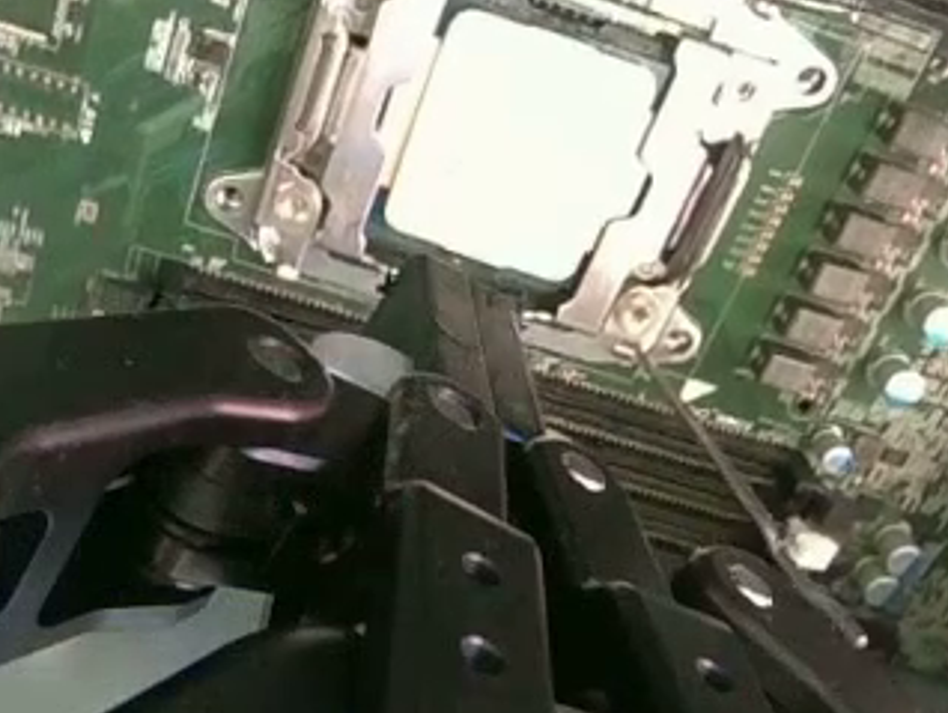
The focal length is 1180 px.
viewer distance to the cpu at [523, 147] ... 0.215 m
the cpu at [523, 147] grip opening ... 0.044 m
